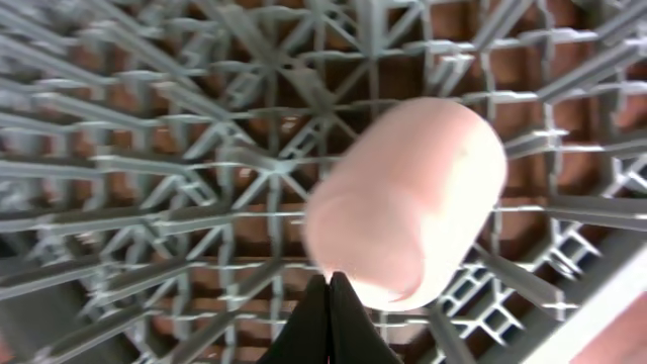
How far into the scene is the pale pink cup near (410, 202), counting from the camera? -> approx. 11.6 cm
Give me the direct distance from the pale pink cup near (410, 202) to the point at (488, 161). -> approx. 4.9 cm
How much more depth does the point at (342, 47) have than the point at (326, 281)? -> approx. 15.5 cm
In three-dimensional space, how far apart are the point at (342, 47) and the point at (371, 119)? -> approx. 5.9 cm
What's the depth of the point at (161, 289) in this frame? -> approx. 25.3 cm
Is the point at (488, 161) more in the foreground than the point at (389, 73)? Reply YES or NO. -> YES
